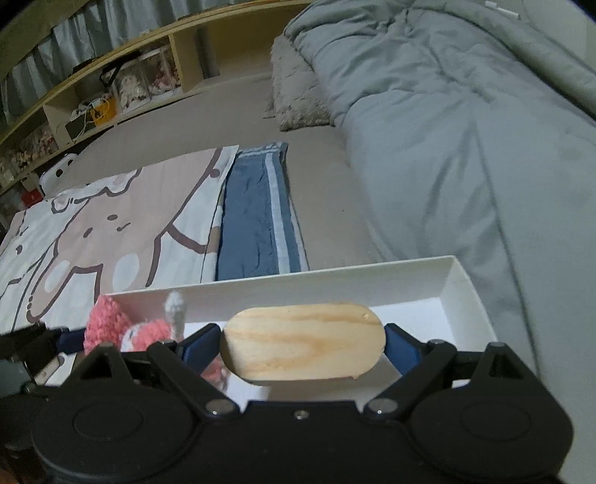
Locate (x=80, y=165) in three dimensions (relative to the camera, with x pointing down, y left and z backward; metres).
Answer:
(-0.292, 0.709, -0.620)

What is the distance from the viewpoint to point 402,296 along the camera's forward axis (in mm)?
215

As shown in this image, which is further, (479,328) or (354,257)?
(354,257)

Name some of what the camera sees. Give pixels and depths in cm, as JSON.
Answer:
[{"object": "shallow white box", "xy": [453, 287], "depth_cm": 19.3}, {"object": "pale oval wooden block", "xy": [304, 343], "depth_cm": 12.2}]

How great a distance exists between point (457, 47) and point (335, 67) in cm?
21.7

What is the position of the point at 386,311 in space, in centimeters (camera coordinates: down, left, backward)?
(4.4, -6.8, -21.9)

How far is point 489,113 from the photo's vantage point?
0.672 feet

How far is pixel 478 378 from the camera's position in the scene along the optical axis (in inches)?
2.36

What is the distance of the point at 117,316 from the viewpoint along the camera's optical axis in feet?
0.591

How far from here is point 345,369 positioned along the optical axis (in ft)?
0.381

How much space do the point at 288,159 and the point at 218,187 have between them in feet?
0.487

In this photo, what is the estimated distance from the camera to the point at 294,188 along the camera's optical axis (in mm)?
389

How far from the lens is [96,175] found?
533mm

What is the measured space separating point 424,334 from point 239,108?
28.44 inches

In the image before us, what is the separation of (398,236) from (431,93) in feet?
0.718

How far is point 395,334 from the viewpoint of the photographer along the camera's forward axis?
0.118 metres

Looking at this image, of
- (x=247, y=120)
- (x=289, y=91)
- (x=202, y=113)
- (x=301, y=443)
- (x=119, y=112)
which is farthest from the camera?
(x=119, y=112)

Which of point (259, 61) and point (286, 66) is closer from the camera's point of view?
point (286, 66)
